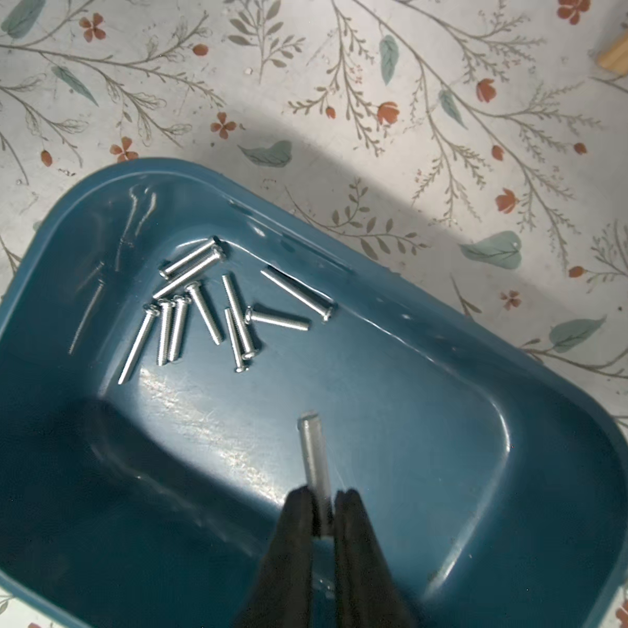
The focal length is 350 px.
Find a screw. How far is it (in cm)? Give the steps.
Pixel: (152, 310)
Edge pixels: (117, 382), (154, 304)
Span in pixels = √((154 - 117)² + (382 - 304)²) = 86 px
Actual span ≈ 4.6 cm
Depth = focal length · actual span / span in pixels = 350 · 4.6 / 86 = 18.7 cm
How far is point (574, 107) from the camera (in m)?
0.190
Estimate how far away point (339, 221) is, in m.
0.192
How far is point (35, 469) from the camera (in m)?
0.161
